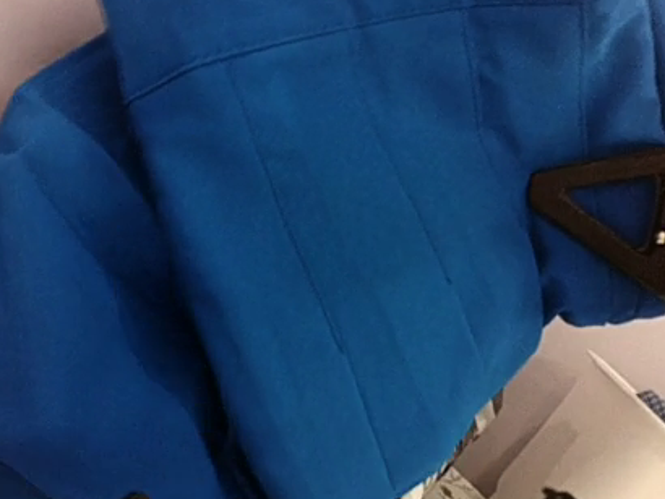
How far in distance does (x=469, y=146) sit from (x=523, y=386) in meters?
0.406

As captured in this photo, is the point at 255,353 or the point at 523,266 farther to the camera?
the point at 523,266

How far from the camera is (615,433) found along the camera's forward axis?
27.1 centimetres

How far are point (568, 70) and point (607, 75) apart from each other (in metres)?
0.020

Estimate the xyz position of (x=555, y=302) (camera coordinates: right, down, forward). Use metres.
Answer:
(0.103, 0.024, 0.240)

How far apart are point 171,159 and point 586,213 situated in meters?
0.173

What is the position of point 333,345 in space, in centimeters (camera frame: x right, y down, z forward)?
(0.0, 3.2, 18.3)

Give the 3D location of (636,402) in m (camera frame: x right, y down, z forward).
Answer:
(0.168, 0.085, 0.267)

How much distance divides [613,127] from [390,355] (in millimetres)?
136

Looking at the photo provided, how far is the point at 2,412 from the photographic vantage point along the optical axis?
0.143 metres

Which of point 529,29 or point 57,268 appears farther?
point 529,29

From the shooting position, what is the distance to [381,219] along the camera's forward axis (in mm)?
192

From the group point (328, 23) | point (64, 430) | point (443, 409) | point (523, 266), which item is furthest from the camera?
point (523, 266)

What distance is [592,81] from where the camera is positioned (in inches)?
7.95

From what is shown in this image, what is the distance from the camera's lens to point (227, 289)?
0.167m

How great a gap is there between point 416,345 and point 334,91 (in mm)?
95

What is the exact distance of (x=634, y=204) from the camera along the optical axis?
217 mm

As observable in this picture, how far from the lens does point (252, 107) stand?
0.168m

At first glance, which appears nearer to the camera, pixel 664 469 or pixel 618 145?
pixel 618 145

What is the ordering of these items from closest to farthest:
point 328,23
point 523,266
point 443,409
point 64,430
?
point 64,430, point 328,23, point 443,409, point 523,266

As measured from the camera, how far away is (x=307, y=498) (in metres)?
0.169

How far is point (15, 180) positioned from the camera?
154 mm

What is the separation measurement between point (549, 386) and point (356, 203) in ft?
1.429
